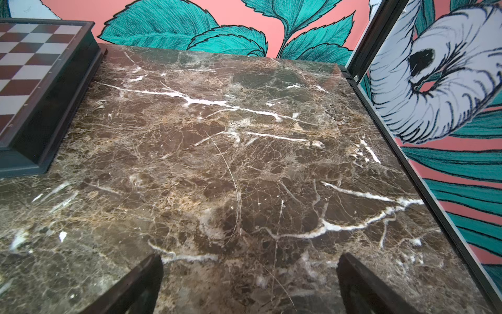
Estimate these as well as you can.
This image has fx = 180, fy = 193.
Alignment to the chessboard at (51, 52), two components please: lateral and vertical. (Unit: cm)
The move is 25.0 cm to the left and 10.3 cm up.
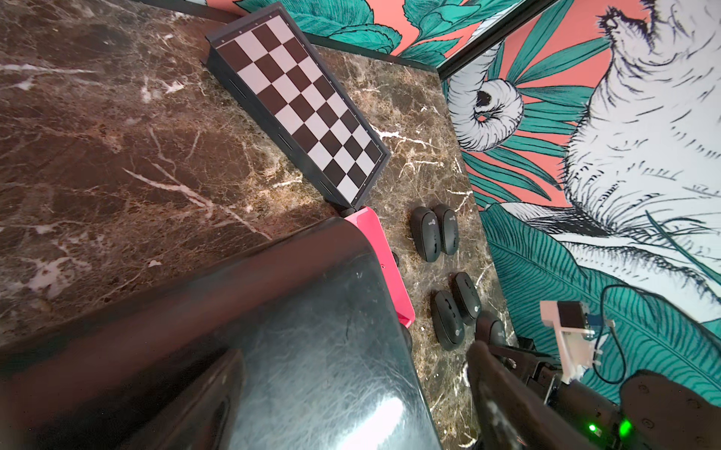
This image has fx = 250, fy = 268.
Alignment to the chessboard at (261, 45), two components please: lateral and vertical. (Unit: cm)
The move is 11.1 cm to the left and 12.4 cm up.
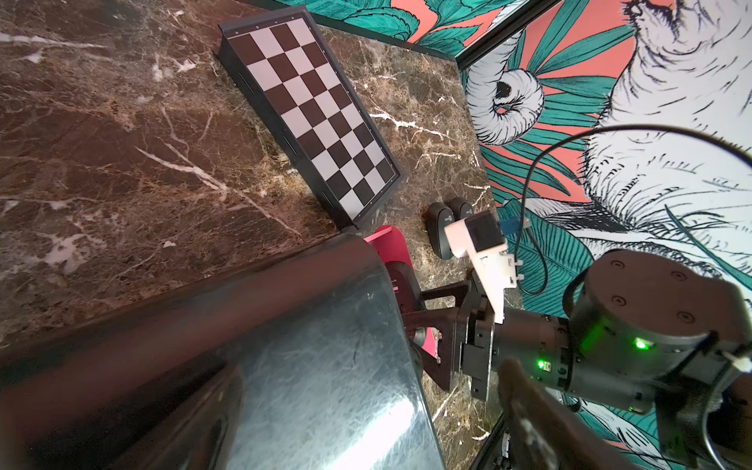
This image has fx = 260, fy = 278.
Alignment to the chessboard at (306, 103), two components please: lateral and vertical. (Unit: cm)
The move is 7.4 cm to the left and 7.0 cm up.
